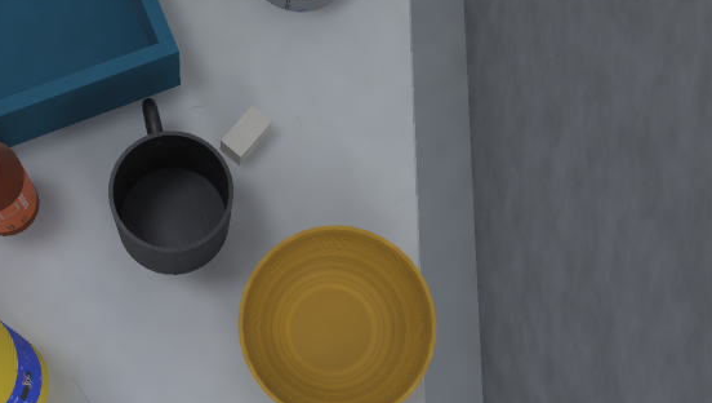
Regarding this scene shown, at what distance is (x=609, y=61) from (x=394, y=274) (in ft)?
1.73

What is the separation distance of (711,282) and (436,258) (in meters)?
0.84

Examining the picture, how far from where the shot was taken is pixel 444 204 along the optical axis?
1857 mm

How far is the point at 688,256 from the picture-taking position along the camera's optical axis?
1.06m

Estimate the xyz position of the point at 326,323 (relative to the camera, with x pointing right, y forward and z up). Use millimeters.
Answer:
(-21, 848, -90)

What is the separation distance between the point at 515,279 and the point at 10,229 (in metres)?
0.94

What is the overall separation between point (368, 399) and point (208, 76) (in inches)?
10.79

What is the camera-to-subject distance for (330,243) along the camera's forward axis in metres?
0.84

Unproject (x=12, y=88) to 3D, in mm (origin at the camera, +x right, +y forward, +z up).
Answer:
(-261, 856, 86)

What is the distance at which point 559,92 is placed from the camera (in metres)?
1.43

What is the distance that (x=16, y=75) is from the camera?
2.816 feet

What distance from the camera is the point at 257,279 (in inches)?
32.13

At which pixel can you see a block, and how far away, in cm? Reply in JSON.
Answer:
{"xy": [245, 134], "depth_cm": 84.8}

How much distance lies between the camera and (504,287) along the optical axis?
5.491 ft

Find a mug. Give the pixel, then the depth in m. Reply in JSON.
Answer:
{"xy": [170, 198], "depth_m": 0.853}

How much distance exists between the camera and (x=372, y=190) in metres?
0.88
